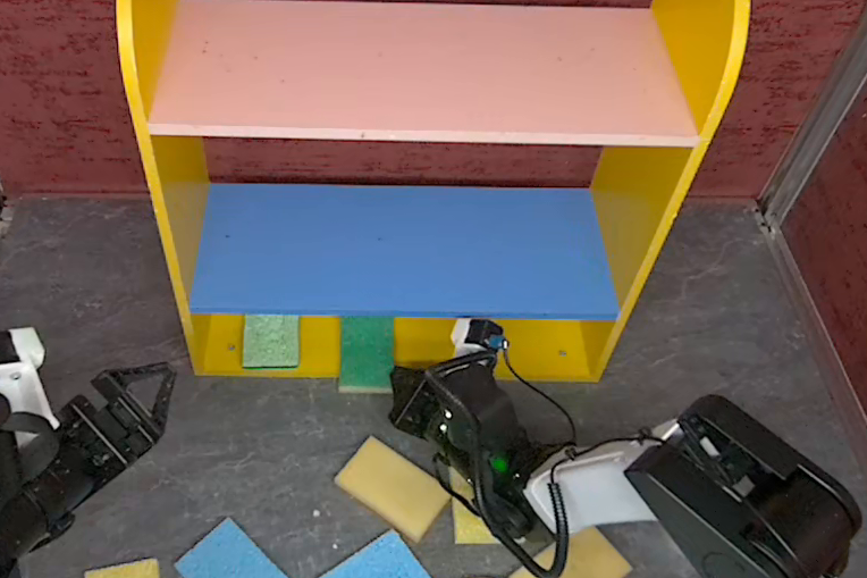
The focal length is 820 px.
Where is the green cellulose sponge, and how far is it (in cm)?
(269, 340), 103.9 cm
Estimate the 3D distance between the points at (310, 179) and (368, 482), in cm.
49.6
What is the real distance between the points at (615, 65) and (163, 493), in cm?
66.6
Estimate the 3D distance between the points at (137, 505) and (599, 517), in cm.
51.7
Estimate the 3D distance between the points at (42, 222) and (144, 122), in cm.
55.9
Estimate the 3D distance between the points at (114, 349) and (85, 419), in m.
0.495
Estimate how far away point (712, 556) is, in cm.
54.0
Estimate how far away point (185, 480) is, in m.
0.948
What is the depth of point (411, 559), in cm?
87.6
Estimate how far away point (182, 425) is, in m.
0.994
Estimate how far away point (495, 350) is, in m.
0.874
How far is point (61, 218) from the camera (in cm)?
121.8
